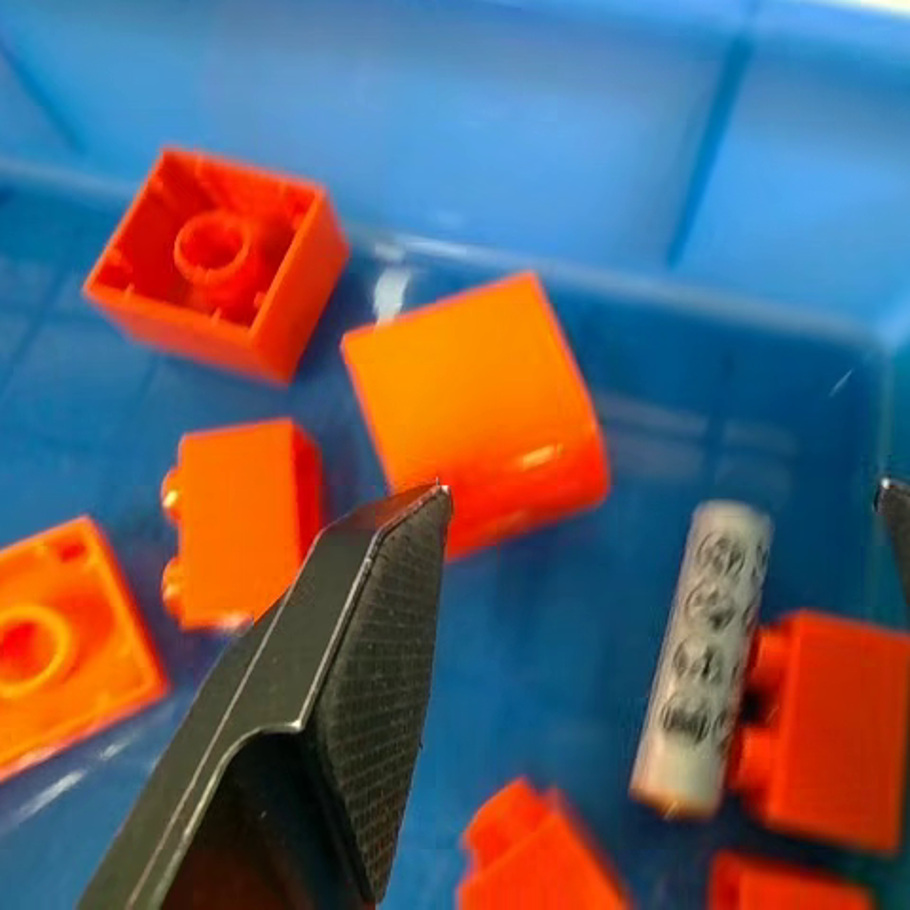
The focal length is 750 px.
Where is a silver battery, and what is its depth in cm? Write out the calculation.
Position in the image: (702, 658)
Endpoints: (662, 651), (745, 668)
Span in the image = sqrt((745 - 662)^2 + (668 - 651)^2) = 85 px
True span ≈ 1.5 cm
Depth = focal length * true span / span in the image = 750 * 1.5 / 85 = 13.2 cm
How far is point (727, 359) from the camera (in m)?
0.170
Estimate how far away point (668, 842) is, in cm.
13.6
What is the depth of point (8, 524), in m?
0.149
